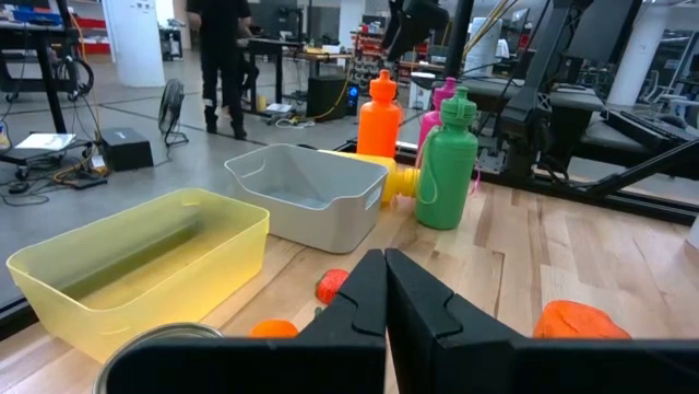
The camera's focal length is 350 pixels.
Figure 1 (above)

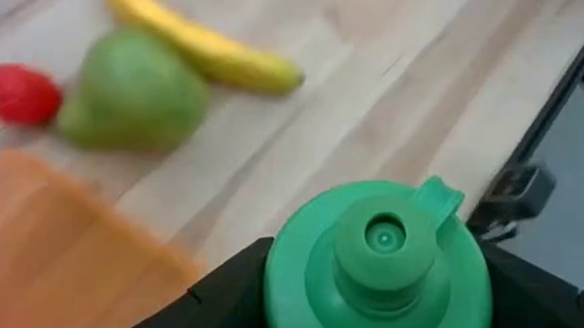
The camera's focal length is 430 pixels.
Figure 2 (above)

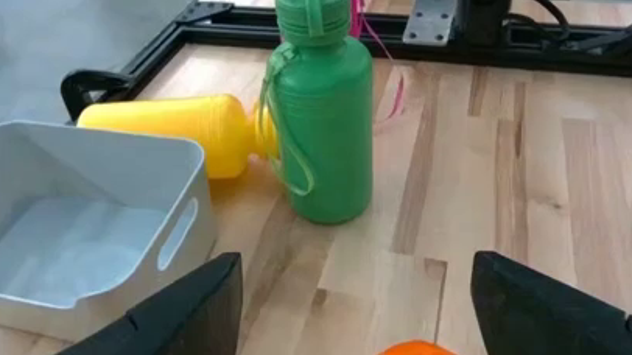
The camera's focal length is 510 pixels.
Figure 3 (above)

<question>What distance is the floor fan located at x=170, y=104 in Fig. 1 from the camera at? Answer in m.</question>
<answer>Approximately 3.54 meters.</answer>
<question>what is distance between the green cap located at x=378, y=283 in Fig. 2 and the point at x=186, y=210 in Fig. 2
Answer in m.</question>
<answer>Estimated: 0.28 meters.</answer>
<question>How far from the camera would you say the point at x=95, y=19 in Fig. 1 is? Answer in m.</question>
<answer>The point at x=95, y=19 in Fig. 1 sits about 4.85 meters away.</answer>
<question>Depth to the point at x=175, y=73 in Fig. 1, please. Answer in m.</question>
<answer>Close to 5.45 meters.</answer>
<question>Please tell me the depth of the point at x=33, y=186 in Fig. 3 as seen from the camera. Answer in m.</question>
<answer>It's about 0.43 meters away.</answer>
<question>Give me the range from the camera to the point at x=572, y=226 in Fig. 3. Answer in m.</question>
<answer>Its depth is about 0.38 meters.</answer>
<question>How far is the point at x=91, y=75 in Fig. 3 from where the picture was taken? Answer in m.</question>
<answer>The depth is 0.54 meters.</answer>
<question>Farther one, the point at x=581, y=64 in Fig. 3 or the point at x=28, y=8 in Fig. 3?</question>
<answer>The point at x=28, y=8 in Fig. 3 is further away.</answer>
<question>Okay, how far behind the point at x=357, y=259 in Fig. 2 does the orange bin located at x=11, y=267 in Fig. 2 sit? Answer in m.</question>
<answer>Looks like 0.22 meters.</answer>
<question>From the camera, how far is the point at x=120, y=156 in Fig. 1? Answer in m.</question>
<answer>Estimated at 2.81 meters.</answer>
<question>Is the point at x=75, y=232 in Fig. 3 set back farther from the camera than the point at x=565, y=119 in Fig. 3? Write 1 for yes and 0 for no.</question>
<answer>0</answer>
